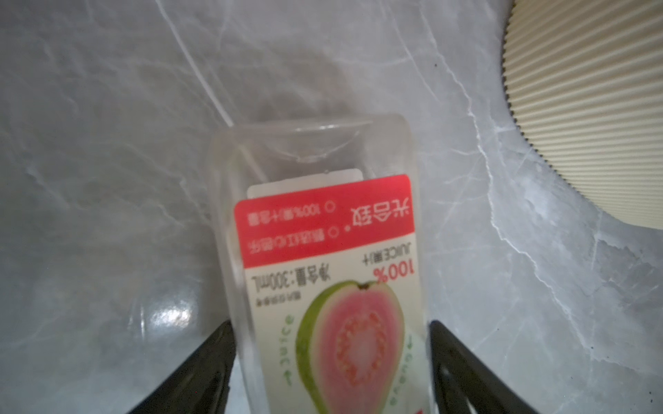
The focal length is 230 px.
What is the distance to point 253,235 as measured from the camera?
60 millimetres

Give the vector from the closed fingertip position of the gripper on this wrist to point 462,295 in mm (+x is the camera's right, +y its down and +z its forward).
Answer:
(78, 0, 41)

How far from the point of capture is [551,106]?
116 millimetres

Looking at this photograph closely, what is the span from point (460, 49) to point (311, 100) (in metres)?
0.09

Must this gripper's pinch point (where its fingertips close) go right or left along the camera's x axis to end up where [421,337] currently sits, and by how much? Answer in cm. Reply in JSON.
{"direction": "right", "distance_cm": 2.9}

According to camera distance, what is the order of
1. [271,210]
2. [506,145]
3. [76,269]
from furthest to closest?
1. [506,145]
2. [76,269]
3. [271,210]

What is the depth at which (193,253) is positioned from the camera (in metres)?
0.10

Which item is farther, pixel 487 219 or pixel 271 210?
pixel 487 219

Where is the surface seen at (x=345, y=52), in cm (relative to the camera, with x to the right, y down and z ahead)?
(0.7, -6.6, 10.8)

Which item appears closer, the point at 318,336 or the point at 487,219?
the point at 318,336

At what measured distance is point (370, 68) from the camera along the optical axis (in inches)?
4.39

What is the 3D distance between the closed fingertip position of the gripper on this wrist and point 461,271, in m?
0.09

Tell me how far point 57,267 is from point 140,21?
92 millimetres

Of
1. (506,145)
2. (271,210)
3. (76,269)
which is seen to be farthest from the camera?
(506,145)

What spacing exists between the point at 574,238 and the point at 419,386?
164 millimetres

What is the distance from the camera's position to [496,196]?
137 millimetres

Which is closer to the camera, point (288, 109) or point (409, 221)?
point (409, 221)

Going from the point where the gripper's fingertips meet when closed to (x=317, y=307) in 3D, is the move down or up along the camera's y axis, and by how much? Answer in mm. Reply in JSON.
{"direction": "up", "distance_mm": 24}

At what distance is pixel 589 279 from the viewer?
0.17 metres

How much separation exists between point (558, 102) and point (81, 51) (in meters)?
0.20

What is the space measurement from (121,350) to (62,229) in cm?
4.9

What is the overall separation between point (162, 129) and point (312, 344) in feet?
0.30

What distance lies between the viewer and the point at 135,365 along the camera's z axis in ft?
0.31

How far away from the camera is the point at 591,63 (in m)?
0.10

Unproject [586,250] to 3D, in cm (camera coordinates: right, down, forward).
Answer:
(18.0, 3.1, 16.2)

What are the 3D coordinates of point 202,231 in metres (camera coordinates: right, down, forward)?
(-0.054, 0.011, 0.098)

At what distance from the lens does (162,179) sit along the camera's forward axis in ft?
0.30
